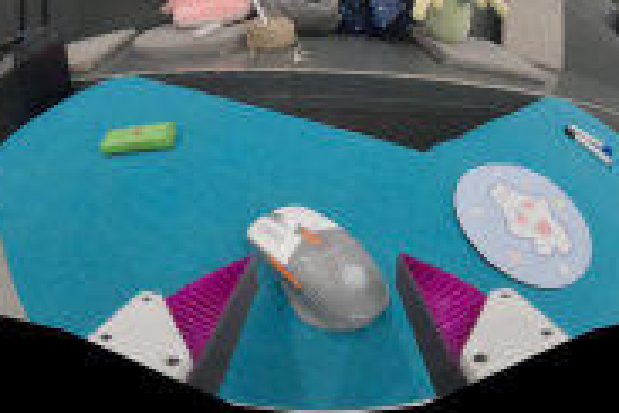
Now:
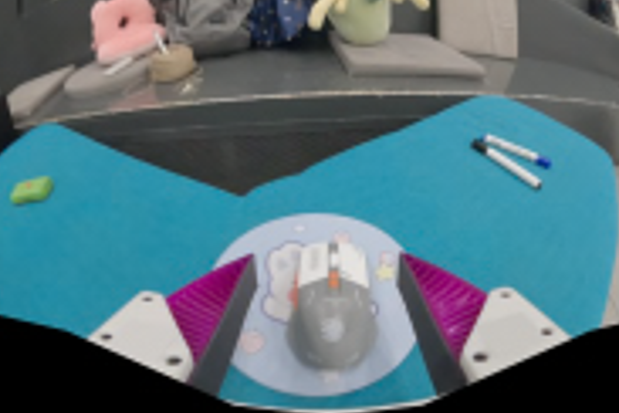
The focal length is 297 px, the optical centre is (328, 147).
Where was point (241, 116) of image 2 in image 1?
[362, 90]
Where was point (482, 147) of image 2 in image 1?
[571, 133]
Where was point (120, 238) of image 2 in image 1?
[324, 184]
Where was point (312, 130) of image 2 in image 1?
[422, 110]
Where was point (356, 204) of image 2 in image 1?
[516, 162]
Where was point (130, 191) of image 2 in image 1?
[305, 140]
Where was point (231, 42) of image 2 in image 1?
[326, 22]
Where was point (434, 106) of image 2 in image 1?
[519, 101]
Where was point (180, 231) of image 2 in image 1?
[395, 176]
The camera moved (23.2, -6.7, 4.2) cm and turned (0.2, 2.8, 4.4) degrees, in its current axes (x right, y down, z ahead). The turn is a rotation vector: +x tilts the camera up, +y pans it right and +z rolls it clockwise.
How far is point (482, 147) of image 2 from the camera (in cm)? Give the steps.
Match in image 1: (571, 133)
Lens distortion: too large to triangulate
Estimated depth ≈ 45.4 cm
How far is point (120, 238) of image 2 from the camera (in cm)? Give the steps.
Match in image 1: (324, 184)
Lens distortion: too large to triangulate
Estimated depth ≈ 27.6 cm
